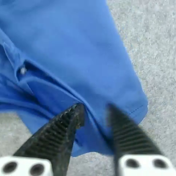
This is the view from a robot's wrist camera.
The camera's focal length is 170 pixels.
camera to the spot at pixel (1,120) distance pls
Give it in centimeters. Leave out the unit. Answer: 19.6
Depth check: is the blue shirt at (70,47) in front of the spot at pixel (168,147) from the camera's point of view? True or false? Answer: true
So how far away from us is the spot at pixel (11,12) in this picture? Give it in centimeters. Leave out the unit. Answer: 16.6
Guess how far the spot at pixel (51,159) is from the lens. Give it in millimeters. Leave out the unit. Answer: 81
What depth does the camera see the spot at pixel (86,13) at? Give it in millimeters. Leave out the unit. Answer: 180
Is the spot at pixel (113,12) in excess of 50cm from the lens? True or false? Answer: false
